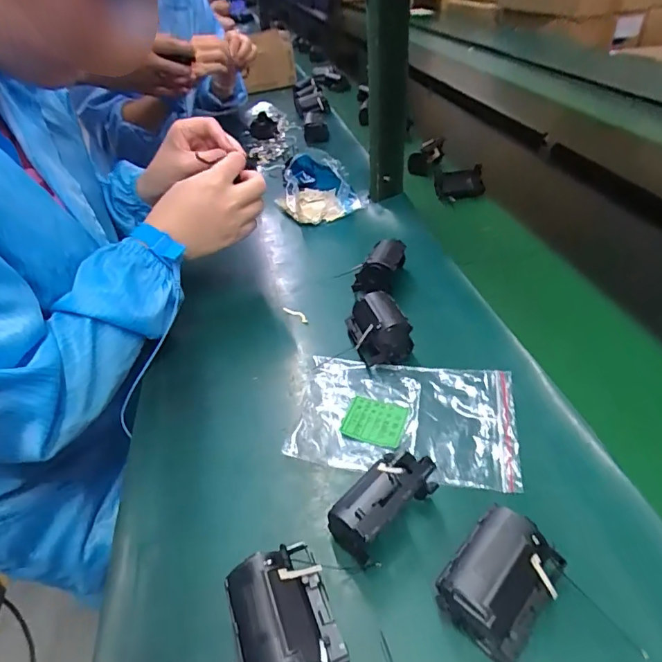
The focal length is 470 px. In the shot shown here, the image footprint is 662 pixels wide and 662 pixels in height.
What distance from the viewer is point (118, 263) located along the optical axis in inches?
17.28

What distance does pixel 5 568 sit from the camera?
1.722 ft

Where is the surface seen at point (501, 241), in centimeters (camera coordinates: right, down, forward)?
(24.0, -12.6, 65.9)

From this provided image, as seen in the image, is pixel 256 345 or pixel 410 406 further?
pixel 256 345

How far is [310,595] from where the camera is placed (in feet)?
0.88

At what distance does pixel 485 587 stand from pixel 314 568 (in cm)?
9.7

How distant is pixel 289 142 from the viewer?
979 mm

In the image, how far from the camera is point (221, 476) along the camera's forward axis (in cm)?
36.9

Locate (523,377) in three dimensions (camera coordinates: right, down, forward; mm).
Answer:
(167, 40, 404)

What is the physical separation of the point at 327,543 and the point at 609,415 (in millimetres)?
586

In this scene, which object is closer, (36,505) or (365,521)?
(365,521)

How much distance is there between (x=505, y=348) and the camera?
43.0cm

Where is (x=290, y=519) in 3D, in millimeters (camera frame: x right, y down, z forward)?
(-29, 133, 330)

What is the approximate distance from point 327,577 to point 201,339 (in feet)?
0.96

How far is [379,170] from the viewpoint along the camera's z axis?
67.2 cm

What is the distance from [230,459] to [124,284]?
0.19 metres

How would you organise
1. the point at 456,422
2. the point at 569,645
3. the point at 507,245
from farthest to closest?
1. the point at 507,245
2. the point at 456,422
3. the point at 569,645

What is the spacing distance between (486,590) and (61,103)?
62.5cm

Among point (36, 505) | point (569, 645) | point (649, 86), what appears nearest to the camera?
point (569, 645)

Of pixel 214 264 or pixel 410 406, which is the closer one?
pixel 410 406

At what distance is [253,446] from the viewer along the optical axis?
0.39 m

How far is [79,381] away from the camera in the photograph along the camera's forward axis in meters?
0.41

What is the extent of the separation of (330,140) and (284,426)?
29.41 inches
